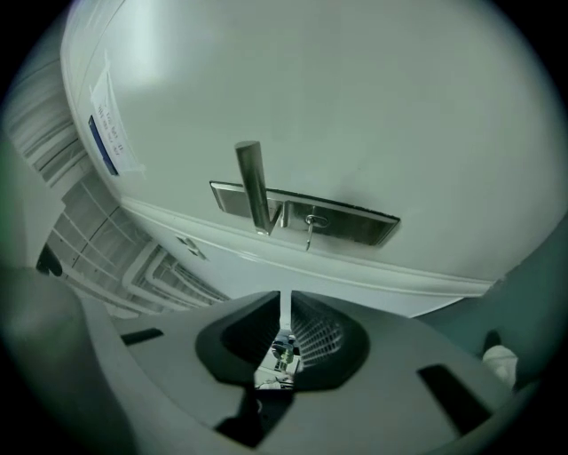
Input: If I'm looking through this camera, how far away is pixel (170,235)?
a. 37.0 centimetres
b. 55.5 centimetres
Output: b. 55.5 centimetres
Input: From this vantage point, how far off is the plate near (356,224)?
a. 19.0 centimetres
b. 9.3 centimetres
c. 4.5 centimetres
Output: a. 19.0 centimetres
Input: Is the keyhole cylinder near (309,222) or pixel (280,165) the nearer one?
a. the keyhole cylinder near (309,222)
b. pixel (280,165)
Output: b. pixel (280,165)
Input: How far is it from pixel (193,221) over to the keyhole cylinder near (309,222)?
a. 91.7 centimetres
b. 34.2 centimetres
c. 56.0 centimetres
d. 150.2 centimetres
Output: b. 34.2 centimetres
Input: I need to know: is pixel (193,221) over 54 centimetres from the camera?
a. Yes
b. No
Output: b. No
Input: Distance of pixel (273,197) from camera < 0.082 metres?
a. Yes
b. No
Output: b. No
